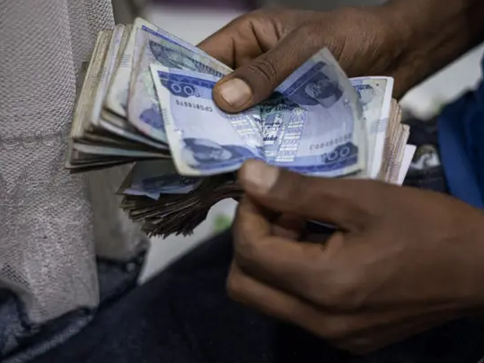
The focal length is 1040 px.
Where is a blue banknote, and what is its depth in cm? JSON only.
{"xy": [268, 127], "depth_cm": 72.5}
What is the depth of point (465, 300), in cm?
64.3
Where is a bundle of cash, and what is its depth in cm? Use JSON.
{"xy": [211, 140], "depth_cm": 67.6}
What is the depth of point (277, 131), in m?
0.723
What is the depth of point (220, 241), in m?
0.910
